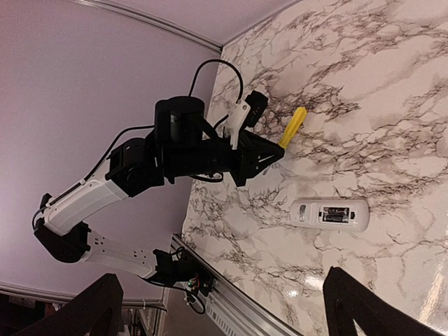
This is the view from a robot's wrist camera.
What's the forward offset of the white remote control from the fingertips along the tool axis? 178 mm
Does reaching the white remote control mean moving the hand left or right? Right
